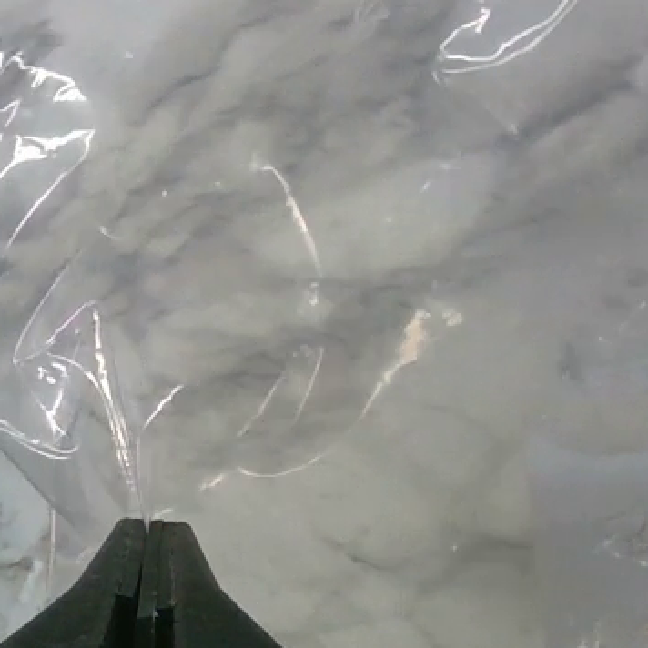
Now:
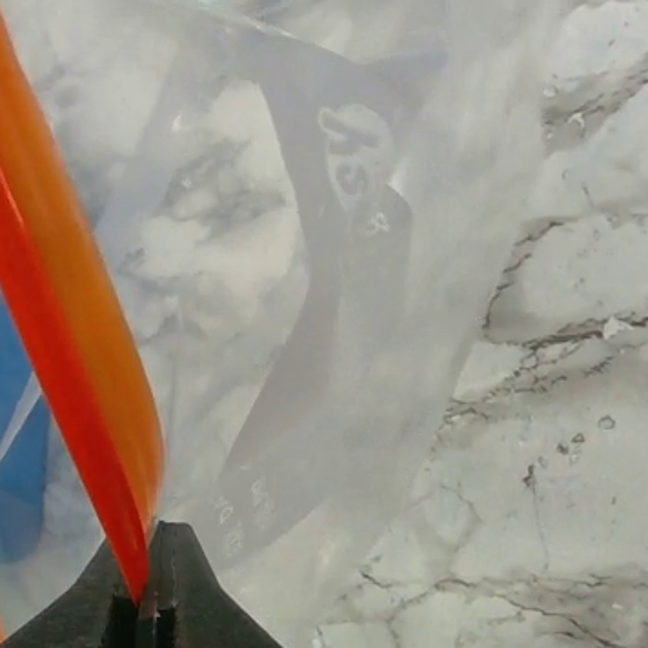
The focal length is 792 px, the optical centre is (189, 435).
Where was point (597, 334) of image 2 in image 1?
[625, 86]
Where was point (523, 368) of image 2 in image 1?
[507, 186]
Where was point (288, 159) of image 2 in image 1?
out of view
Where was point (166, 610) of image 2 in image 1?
on the gripper
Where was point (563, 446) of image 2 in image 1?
[614, 298]
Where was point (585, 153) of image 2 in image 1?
out of view
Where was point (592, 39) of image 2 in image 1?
out of view
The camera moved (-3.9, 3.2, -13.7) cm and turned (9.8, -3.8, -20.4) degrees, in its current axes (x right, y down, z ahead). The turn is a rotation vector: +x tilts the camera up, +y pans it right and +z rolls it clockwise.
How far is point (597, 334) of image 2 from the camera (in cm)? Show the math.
Match in image 1: (625, 86)
Lens distortion: small
With the camera's turn undone = (625, 86) rotated by (-9.8, 3.8, 20.4) degrees = (747, 403)
Disparity in x = 747 - 597 = 150 px
Pixels from centre = 747 - 189 = 558 px
Depth = (focal length * move right - pixels from centre * move ahead) / disparity = (792 * (-3.9) - 558 * (-13.7)) / 150 = (-3088.8 - (-7644.6)) / 150 = 4555.8 / 150 = 30.4 cm
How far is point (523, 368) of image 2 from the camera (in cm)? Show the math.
Match in image 1: (507, 186)
Lens distortion: small
With the camera's turn undone = (507, 186) rotated by (-9.8, 3.8, 20.4) degrees = (604, 455)
Disparity in y = 455 - 368 = 87 px
Pixels from centre = 455 - 435 = 20 px
Depth = (focal length * move down - pixels from centre * move ahead) / disparity = (792 * 3.2 - 20 * (-13.7)) / 87 = (2534.4 - (-274)) / 87 = 2808.4 / 87 = 32.3 cm
